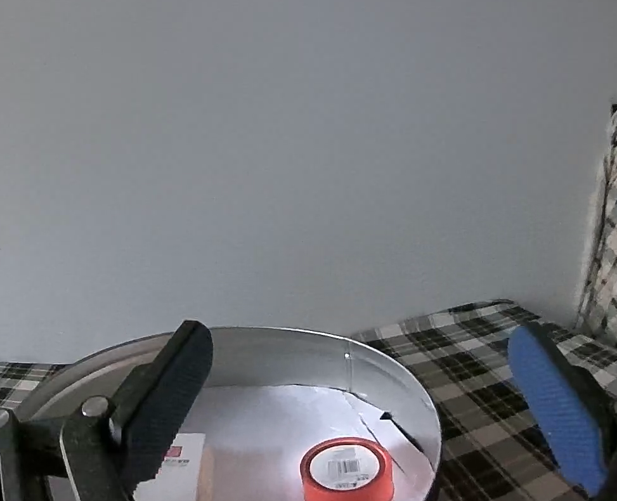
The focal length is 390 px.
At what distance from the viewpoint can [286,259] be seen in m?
0.405

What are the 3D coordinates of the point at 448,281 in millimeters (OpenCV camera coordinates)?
(169, 40, 454)

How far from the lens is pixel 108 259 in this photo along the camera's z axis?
0.366 m

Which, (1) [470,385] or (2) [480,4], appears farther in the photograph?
(2) [480,4]

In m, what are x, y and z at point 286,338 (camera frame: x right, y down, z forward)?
(-0.018, 0.072, 0.313)

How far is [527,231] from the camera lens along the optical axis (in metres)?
0.467

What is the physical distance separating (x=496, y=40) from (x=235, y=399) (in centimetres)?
49.7

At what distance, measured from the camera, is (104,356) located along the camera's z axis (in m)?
0.269

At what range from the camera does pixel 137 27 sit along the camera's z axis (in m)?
0.321

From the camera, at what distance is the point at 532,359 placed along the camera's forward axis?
0.087 metres

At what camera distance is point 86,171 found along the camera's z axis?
0.343 m

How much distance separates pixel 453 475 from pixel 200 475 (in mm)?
154

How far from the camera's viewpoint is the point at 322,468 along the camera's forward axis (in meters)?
0.197

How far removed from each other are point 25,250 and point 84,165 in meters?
0.119

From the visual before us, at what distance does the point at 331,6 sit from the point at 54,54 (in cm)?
30.3

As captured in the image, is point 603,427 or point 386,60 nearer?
point 603,427

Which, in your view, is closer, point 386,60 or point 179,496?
point 179,496

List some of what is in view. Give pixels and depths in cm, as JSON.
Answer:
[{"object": "pan", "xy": [391, 367], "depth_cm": 25.0}, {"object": "tape roll", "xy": [345, 475], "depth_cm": 18.9}, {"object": "box", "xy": [177, 490], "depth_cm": 17.8}]
